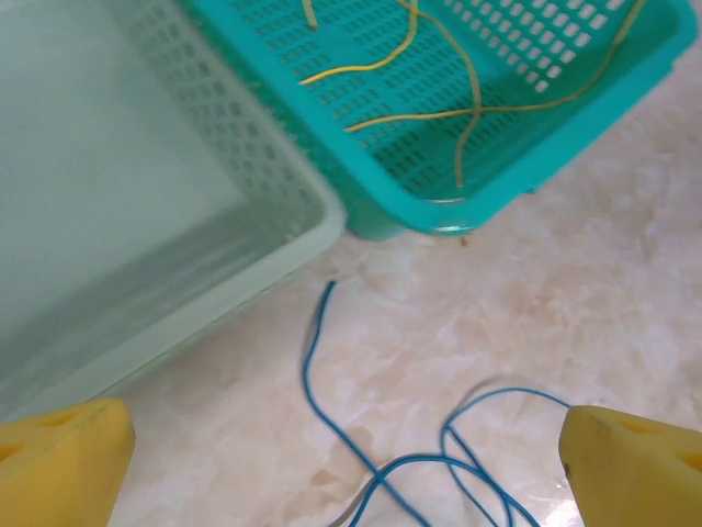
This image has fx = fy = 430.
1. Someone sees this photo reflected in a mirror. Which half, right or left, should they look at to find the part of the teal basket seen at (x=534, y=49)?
left
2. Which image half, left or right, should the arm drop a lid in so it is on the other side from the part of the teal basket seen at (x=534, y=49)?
left
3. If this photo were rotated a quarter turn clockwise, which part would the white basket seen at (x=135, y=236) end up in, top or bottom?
top
